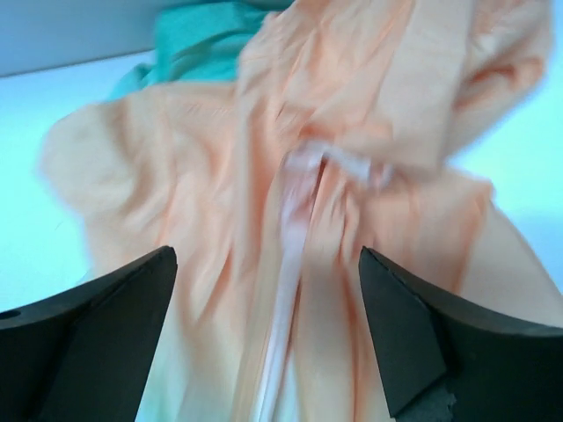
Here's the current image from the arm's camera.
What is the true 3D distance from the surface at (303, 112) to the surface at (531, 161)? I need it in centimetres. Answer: roughly 16.0 centimetres
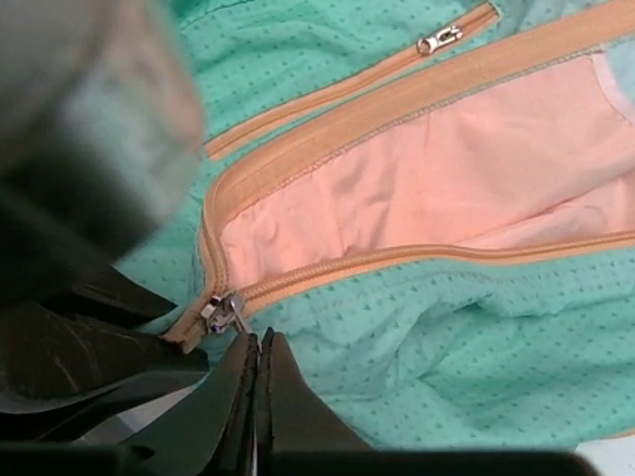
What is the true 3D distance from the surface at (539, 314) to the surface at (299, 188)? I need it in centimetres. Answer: roughly 12.6 centimetres
